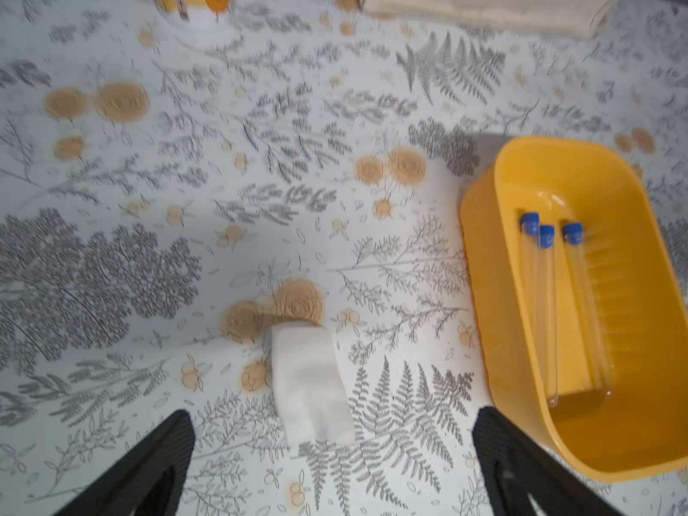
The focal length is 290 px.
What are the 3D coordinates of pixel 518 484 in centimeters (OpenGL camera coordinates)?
(4.4, -5.4, -7.7)

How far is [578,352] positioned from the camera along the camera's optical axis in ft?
0.957

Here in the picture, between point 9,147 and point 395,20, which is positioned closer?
point 9,147

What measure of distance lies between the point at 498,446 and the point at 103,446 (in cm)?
22.8

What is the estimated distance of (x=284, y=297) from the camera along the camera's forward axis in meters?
0.232

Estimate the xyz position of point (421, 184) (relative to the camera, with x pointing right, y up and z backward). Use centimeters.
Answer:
(7.6, 6.9, -29.3)

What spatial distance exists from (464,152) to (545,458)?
298 millimetres

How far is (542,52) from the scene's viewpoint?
0.397 m

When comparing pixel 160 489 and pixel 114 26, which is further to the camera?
pixel 114 26

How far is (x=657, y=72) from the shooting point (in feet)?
1.498

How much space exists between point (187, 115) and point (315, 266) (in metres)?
0.167

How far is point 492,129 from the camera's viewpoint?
33.7 centimetres

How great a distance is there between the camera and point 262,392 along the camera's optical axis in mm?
212

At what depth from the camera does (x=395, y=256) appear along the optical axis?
0.873ft

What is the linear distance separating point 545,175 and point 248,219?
29.7cm

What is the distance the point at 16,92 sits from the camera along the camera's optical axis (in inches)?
8.43

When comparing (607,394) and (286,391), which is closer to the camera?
(286,391)

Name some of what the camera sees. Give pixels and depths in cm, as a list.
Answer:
- small folded white cloth (309, 384): 22.1 cm
